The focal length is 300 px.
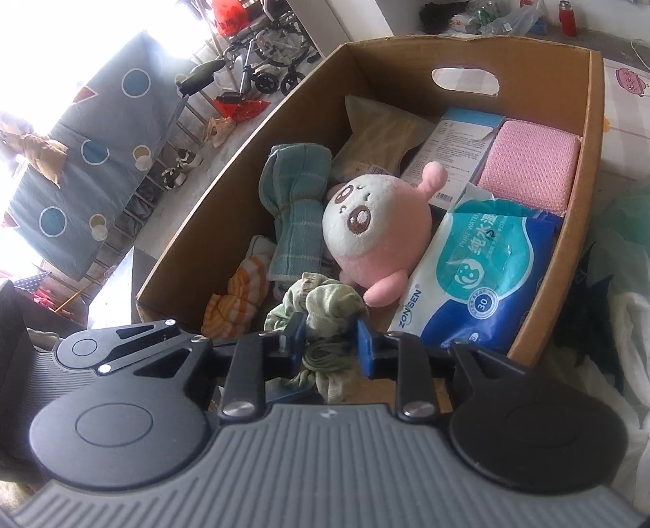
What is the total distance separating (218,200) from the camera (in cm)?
28.6

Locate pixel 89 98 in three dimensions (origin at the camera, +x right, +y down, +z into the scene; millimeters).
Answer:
(-1628, -1105, 1393)

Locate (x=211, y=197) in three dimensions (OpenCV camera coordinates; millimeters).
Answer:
(-111, -64, 281)

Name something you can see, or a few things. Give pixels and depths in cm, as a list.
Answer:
- pink plush (378, 228): 21.1 cm

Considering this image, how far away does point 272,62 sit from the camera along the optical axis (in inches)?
63.02

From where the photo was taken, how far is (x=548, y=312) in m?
0.100

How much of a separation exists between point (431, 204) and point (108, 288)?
104.7 centimetres

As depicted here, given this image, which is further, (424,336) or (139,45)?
(139,45)

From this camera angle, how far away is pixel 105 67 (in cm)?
137.1

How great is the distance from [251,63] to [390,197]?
1.671 metres

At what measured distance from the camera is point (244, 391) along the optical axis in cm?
6.6

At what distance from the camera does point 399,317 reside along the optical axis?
0.675 feet

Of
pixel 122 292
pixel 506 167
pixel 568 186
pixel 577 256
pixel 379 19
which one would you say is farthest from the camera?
pixel 379 19

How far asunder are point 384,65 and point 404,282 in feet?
0.863

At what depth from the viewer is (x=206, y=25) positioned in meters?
1.654

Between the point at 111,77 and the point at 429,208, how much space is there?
2334 millimetres

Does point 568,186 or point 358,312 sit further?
point 568,186

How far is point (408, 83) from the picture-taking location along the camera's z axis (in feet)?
0.999
